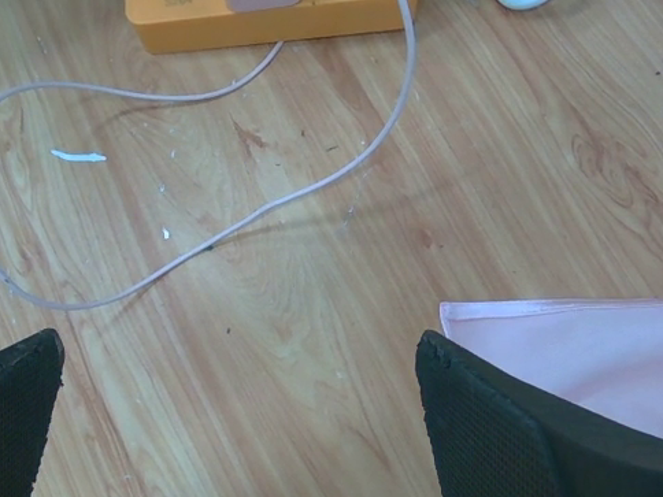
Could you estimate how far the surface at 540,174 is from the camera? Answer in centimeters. 33.0 cm
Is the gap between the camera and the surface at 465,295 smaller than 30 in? yes
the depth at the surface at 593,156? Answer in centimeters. 33.2 cm
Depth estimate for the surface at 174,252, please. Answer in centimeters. 31.7 cm
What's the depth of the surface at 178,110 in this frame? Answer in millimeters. 334 mm
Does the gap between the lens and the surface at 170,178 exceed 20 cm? yes
